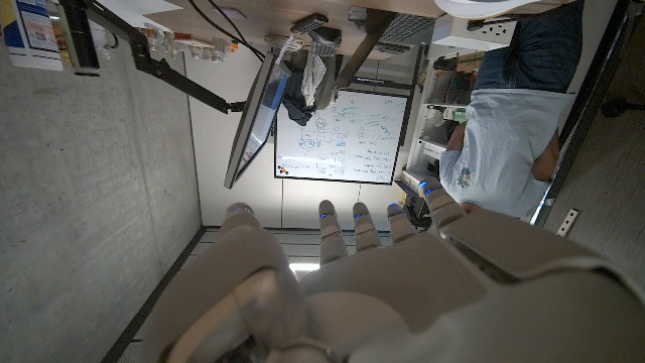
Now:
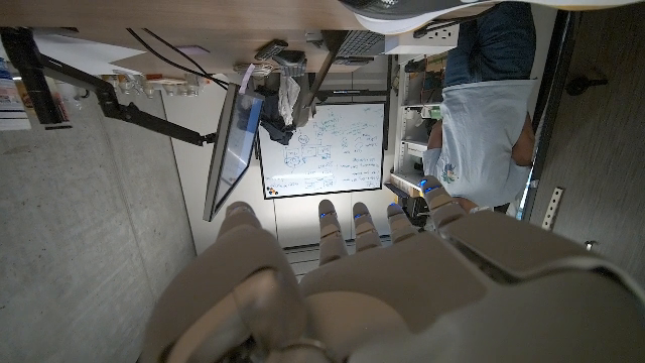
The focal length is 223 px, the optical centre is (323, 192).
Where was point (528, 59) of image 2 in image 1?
[569, 72]
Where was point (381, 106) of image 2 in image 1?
[404, 100]
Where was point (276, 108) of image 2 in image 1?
[299, 87]
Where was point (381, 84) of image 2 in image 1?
[406, 77]
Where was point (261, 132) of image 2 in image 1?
[281, 109]
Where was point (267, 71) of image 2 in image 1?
[298, 46]
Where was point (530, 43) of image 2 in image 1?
[574, 55]
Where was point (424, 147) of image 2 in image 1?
[442, 149]
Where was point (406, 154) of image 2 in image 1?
[421, 153]
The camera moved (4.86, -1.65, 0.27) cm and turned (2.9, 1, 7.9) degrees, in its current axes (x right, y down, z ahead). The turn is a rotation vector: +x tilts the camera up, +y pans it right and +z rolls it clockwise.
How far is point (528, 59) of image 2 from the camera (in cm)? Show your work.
Match in image 1: (569, 72)
Lens distortion: small, but non-square pixels can throw off triangulation
Depth by eye ~ 102.6 cm
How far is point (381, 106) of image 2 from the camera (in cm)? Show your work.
Match in image 1: (404, 100)
Lens distortion: small, but non-square pixels can throw off triangulation
Depth by eye ~ 203.1 cm
